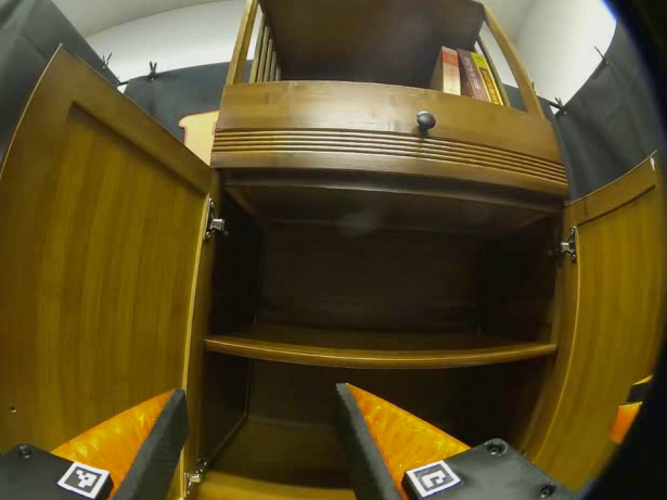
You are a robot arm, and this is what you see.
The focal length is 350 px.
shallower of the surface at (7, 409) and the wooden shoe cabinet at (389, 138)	the surface at (7, 409)
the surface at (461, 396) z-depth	703 mm
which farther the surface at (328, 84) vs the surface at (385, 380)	the surface at (385, 380)
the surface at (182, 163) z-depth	355 mm
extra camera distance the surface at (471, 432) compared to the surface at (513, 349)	219 mm
